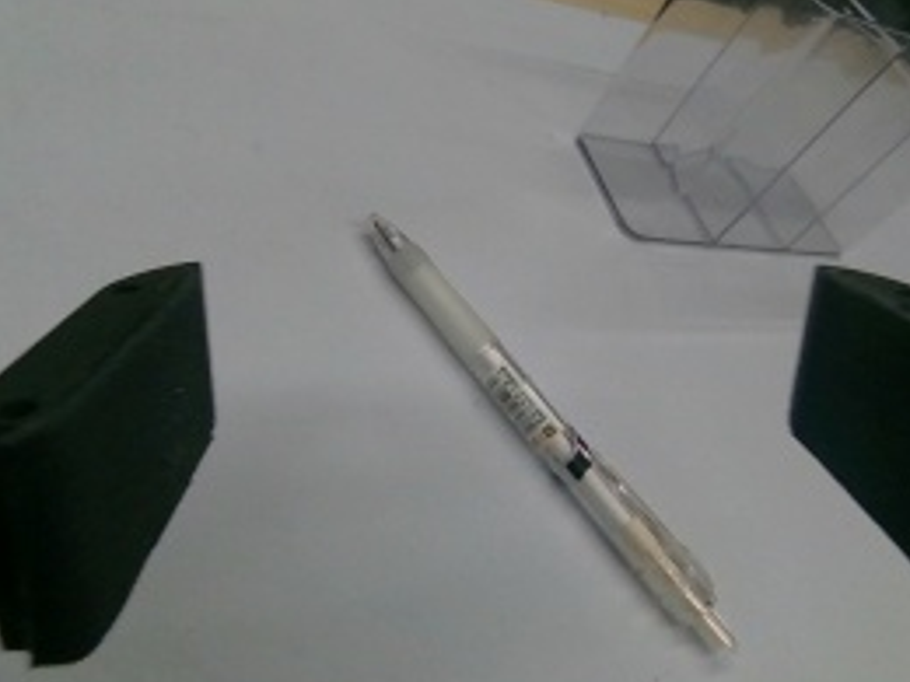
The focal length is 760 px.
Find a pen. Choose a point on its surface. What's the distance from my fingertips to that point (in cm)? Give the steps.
Where the fingertips would meet: at (522, 314), depth: about 11.2 cm
Pen: at (680, 585), depth: about 18.9 cm
Ahead = object depth - fingertip depth = 18.9 - 11.2 = 7.7 cm
Right of the fingertips: about 4.6 cm
Down from the fingertips: about 6.9 cm
Distance = sqrt(ahead^2 + right^2 + down^2) = sqrt(7.7^2 + 4.6^2 + 6.9^2) = 11.3 cm
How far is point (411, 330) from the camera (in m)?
0.216
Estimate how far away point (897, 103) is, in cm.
25.6
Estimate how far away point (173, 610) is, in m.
0.148
